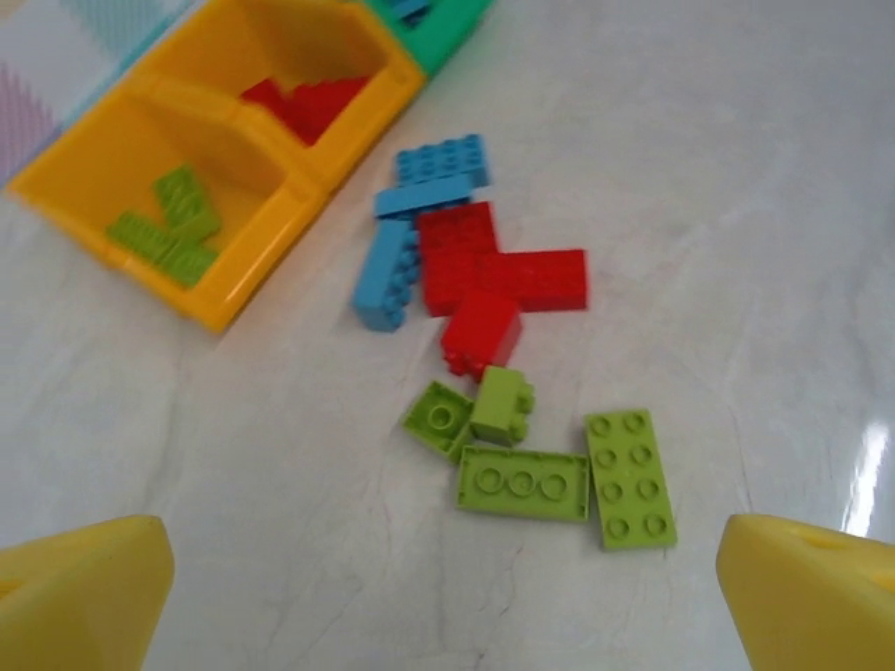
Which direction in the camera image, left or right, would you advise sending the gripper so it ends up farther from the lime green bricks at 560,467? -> Left
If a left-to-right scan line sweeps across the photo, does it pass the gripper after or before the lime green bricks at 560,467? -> Before
